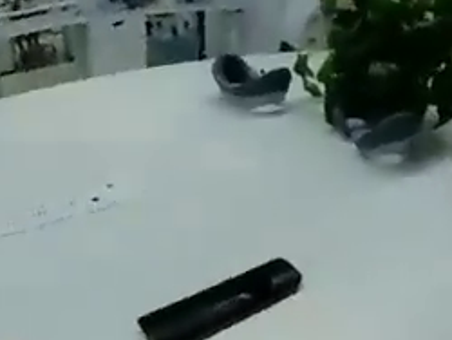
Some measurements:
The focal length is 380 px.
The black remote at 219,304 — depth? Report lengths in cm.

Somewhere near 30.1 centimeters.

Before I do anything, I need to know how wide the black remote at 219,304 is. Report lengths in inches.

I'd say 1.5 inches.

